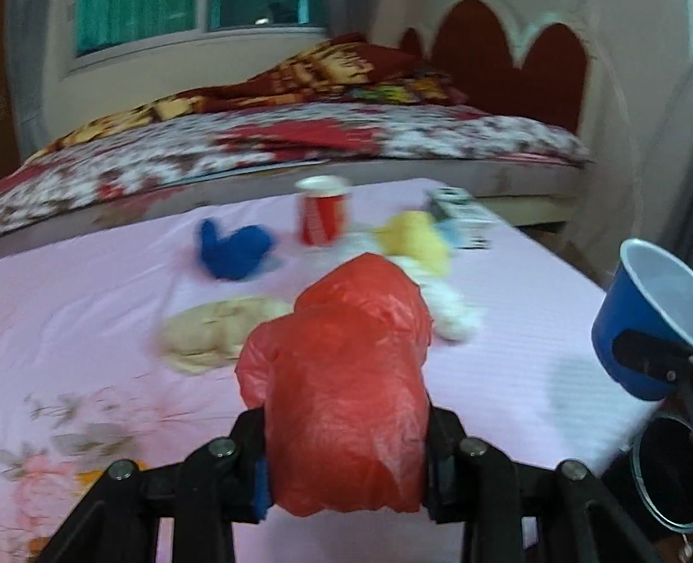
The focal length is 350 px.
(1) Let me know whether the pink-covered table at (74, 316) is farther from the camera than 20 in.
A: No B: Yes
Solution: A: No
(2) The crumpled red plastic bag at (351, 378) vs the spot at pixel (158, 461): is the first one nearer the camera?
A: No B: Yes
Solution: B: Yes
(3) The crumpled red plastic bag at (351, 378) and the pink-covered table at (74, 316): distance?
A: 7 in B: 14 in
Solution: B: 14 in
